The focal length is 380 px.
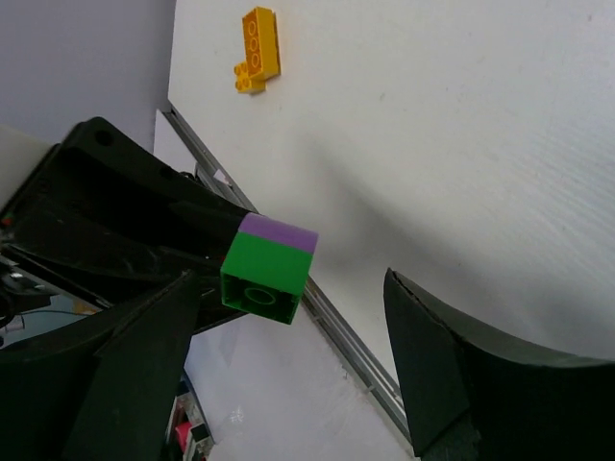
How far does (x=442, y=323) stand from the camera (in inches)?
3.62

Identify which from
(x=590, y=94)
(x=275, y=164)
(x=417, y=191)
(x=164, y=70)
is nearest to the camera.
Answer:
(x=590, y=94)

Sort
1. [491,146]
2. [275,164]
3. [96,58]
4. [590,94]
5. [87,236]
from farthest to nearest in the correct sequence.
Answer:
[96,58], [275,164], [491,146], [590,94], [87,236]

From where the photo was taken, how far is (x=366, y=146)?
1.056 feet

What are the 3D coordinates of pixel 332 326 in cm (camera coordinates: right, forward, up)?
(2.7, 40.2, -9.6)

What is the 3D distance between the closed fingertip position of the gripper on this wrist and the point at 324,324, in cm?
27.8

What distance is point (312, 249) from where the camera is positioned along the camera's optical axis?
5.96 inches

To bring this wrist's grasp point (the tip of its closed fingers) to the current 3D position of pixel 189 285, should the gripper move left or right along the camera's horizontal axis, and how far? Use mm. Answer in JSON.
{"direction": "left", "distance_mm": 36}

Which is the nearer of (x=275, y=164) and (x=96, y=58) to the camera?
(x=275, y=164)

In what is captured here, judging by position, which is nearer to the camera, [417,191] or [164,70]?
[417,191]

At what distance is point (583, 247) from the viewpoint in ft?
0.682

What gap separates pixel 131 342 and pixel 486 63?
0.249 metres

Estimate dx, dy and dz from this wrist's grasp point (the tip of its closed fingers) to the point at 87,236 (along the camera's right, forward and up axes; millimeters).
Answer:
(-87, 10, 16)

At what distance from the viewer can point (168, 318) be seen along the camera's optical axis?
11.4cm

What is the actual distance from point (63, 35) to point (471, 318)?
69.9 centimetres

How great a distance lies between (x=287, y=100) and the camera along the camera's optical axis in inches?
15.65

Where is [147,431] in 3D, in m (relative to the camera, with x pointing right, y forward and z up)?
(-0.043, 0.100, -0.052)

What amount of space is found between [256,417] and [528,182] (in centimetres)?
52.4

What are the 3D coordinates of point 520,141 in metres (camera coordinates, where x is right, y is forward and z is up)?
(0.128, 0.225, 0.057)

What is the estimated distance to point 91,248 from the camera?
15.8cm

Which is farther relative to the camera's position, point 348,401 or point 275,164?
point 275,164

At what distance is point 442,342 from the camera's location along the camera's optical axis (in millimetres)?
86

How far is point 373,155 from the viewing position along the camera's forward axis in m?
0.318

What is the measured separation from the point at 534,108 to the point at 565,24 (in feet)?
0.140

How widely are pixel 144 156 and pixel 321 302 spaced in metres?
0.268

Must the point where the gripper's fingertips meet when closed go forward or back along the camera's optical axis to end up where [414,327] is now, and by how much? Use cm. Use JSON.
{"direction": "back", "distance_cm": 4.2}

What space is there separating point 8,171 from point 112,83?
22.34 inches
